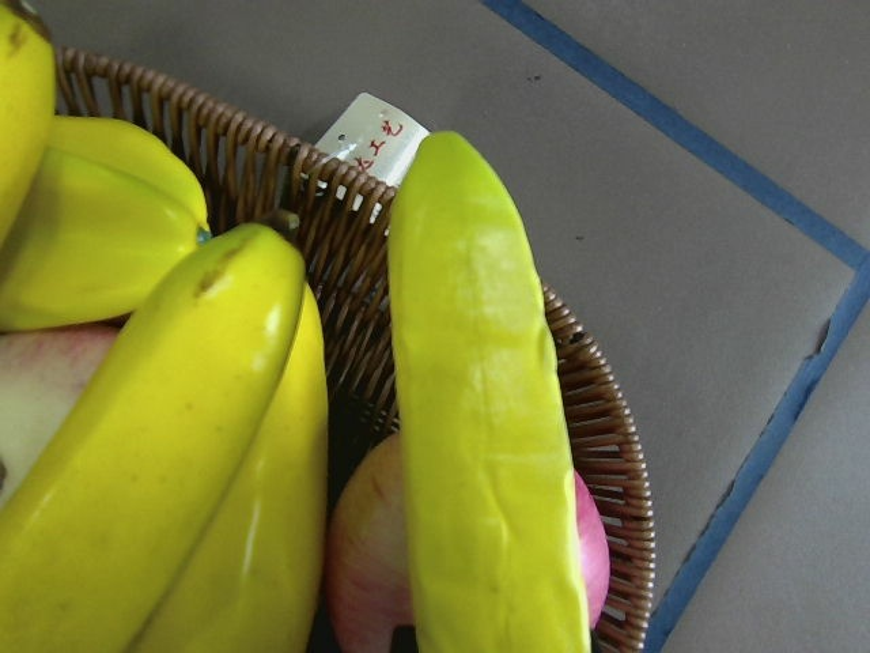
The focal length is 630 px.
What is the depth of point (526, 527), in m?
0.103
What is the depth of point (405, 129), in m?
0.235
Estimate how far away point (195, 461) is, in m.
0.124
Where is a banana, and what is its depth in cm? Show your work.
Location: (103, 523)
Edge pixels: (77, 401), (222, 497)
Size in the image = √((222 − 77)² + (497 − 401)²) = 174 px
Actual size ≈ 3.4 cm
Distance = focal length × actual size / size in the image = 630 × 3.4 / 174 = 12.3 cm
